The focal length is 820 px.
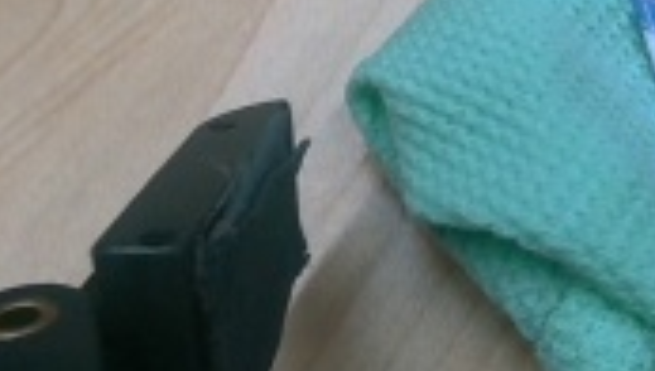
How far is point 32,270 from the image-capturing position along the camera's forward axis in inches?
4.69

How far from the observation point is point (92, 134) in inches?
5.01

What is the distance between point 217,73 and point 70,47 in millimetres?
24

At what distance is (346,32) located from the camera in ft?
0.420

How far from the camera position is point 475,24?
101 millimetres

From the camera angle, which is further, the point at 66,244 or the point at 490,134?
the point at 66,244

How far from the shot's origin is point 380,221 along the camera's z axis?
0.114 meters

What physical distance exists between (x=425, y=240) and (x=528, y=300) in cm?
2.4

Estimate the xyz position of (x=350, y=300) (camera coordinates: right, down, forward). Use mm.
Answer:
(3, 15, 110)

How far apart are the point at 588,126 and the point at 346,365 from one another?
0.141 ft

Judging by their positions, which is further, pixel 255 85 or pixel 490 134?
pixel 255 85

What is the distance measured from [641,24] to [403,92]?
3.3 centimetres

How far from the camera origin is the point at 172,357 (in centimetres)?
7.2

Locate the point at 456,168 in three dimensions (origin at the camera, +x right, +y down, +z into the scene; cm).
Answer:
(1.5, -0.2, 9.4)

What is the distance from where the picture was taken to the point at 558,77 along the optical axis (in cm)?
9.7

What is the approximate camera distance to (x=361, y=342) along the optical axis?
0.107 m

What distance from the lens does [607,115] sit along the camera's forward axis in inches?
3.76

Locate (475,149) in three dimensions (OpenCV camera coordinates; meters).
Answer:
(0.018, -0.004, 0.095)

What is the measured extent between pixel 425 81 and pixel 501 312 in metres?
0.031

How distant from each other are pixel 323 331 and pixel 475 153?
0.104ft
